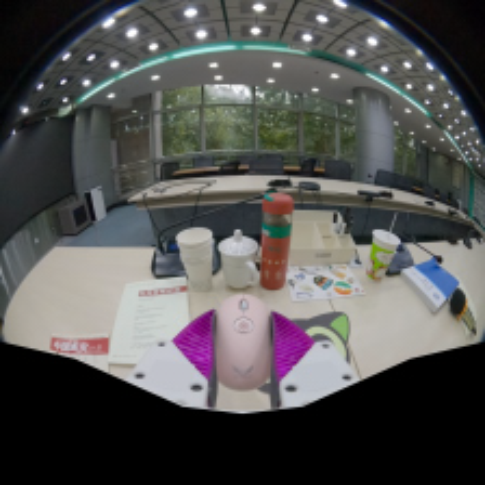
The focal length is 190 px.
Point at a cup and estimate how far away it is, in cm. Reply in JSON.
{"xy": [195, 245], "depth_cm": 37.8}
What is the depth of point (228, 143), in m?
4.51
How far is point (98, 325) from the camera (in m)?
0.31
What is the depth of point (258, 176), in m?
2.21
